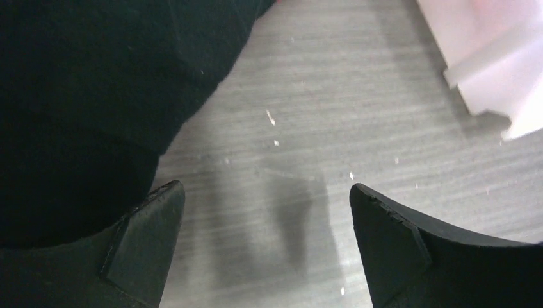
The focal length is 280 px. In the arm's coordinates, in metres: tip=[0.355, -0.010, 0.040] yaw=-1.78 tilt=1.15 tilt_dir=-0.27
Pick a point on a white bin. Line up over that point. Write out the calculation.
White bin: at (487, 31)
Where the gripper would land: (260, 195)
Offset right in the image: about 0.145 m
Offset up in the image: about 0.106 m
Image right, in the arm's axes = (cos(yaw), sin(yaw)) = (cos(-1.78), sin(-1.78)) = (-0.208, -0.978)
Image up, in the arm's axes = (-sin(yaw), cos(yaw)) = (0.978, -0.208)
Move = offset right * image right + offset up * image up = 0.145 * (-0.208, -0.978) + 0.106 * (0.978, -0.208) = (0.074, -0.164) m
Goal = tip + move = (0.355, -0.010) + (0.074, -0.164) = (0.429, -0.174) m
Distance to move = sqrt(0.074^2 + (-0.164)^2) = 0.180 m
Lined up before moving (within 0.02 m)? 0.180 >= 0.02, so no
